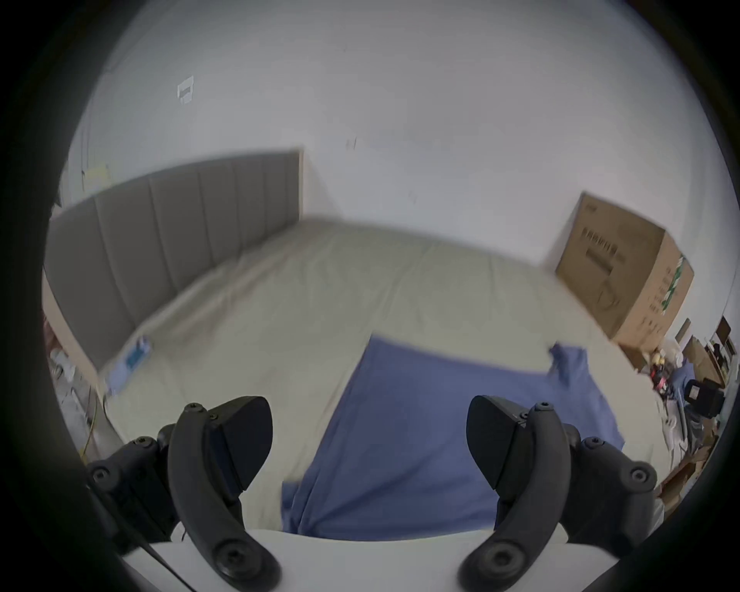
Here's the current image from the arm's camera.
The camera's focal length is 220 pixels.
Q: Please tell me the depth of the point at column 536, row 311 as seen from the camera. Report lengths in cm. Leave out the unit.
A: 59.4
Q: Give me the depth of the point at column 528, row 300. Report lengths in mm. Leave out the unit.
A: 643
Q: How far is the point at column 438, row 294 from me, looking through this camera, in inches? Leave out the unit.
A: 23.8
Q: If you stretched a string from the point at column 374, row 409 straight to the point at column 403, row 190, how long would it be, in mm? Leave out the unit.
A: 984
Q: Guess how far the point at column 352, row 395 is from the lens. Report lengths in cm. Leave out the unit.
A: 33.2
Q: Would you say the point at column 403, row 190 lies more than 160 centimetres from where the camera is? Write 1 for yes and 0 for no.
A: 0
